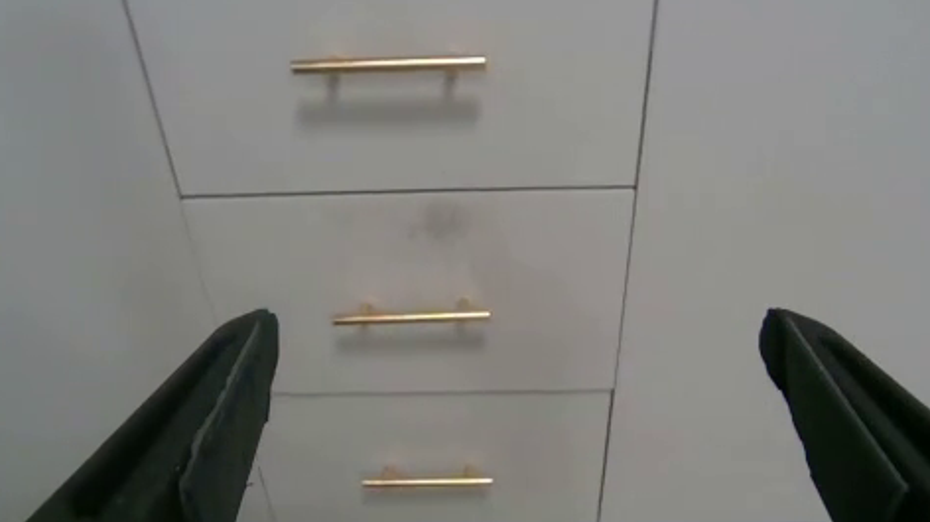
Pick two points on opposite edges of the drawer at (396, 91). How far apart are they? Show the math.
True span ≈ 38.1 cm
Edges: (154, 91), (643, 91)
Span in pixels = 643 − 154 = 489 px
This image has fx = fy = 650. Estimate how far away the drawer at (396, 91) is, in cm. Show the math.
Depth = focal length × true span ÷ span in pixels = 650 × 38.1 ÷ 489 = 50.6 cm
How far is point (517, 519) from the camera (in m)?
0.793
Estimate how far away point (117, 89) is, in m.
0.499
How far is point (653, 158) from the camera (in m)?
0.530
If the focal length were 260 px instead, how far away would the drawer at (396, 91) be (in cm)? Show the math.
Depth = focal length × true span ÷ span in pixels = 260 × 38.1 ÷ 489 = 20.3 cm
